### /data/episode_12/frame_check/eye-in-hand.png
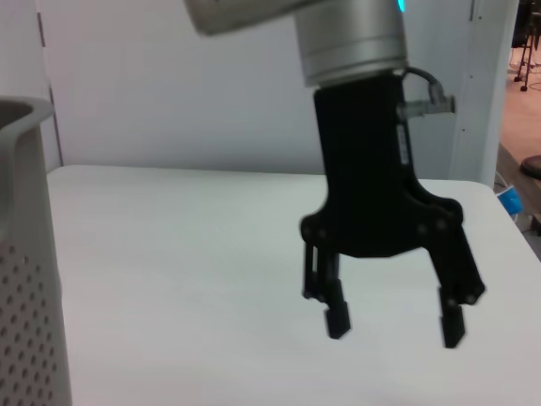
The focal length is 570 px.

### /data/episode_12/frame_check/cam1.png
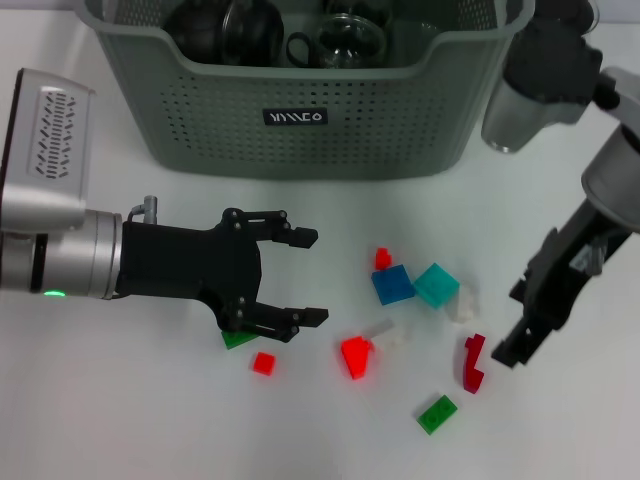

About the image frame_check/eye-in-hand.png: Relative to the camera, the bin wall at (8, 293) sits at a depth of 10.0 inches.
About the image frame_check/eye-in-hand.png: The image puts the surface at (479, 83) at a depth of 61.7 inches.
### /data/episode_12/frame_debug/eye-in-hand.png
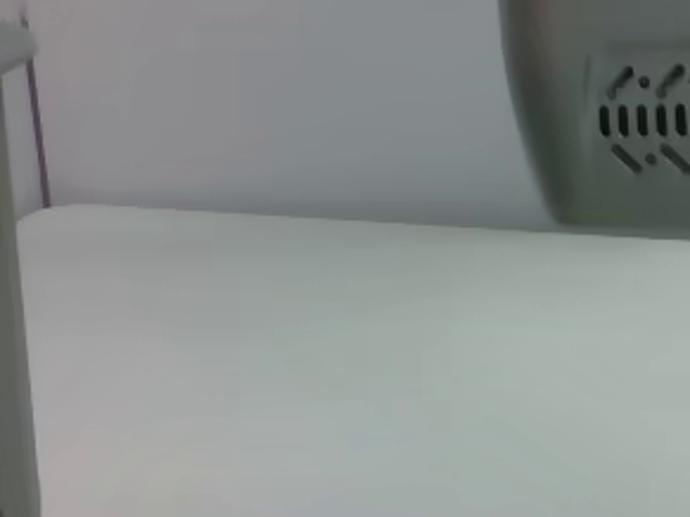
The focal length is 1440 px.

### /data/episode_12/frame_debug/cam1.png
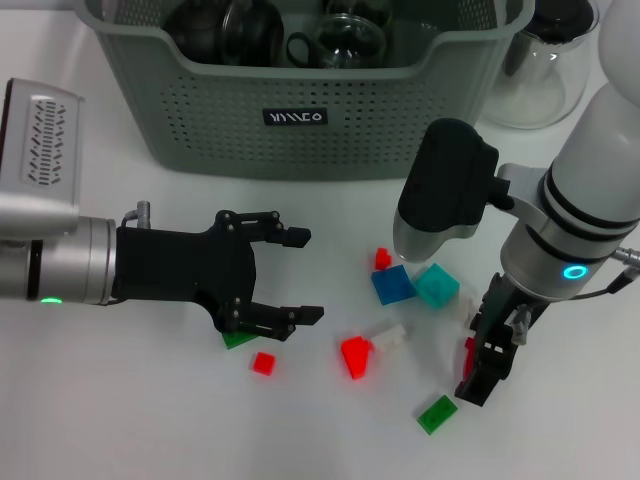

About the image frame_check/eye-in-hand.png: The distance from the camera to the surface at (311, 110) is 30.4 inches.
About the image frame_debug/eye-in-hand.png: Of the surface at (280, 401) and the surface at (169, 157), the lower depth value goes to the surface at (280, 401).
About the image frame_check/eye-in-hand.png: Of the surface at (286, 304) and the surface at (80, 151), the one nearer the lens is the surface at (286, 304).
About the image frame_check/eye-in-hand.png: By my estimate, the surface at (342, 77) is 10.7 inches from the camera.
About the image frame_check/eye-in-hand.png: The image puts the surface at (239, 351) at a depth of 16.2 inches.
